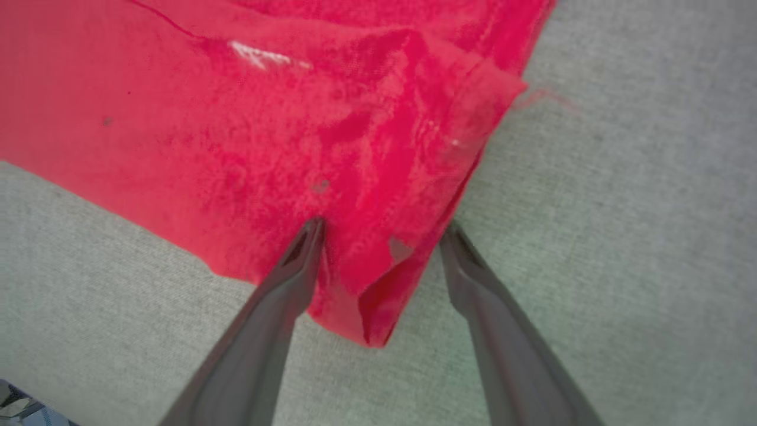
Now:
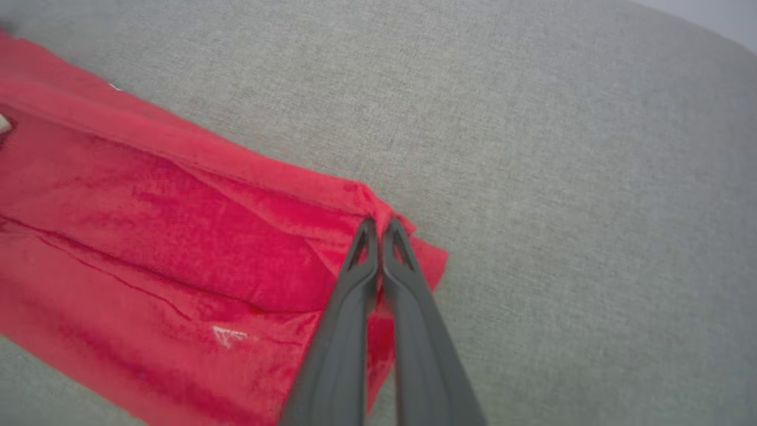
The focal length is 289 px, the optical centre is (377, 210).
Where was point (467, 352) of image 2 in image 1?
[593, 371]
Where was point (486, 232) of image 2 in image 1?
[657, 190]
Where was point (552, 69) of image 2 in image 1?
out of view
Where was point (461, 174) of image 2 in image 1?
[626, 78]
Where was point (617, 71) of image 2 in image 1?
out of view
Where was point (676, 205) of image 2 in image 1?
out of view
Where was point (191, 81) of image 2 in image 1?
out of view
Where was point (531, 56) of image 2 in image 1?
out of view
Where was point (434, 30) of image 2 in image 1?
out of view
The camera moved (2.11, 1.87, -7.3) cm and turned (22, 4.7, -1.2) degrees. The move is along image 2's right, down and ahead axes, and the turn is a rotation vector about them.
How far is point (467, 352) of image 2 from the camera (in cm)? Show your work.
Same point in image 1: (593, 371)
Lens distortion: too large to triangulate
Depth ≈ 14.9 cm
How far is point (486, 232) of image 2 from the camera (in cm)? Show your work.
Same point in image 1: (657, 190)
Lens distortion: too large to triangulate
Depth ≈ 16.6 cm
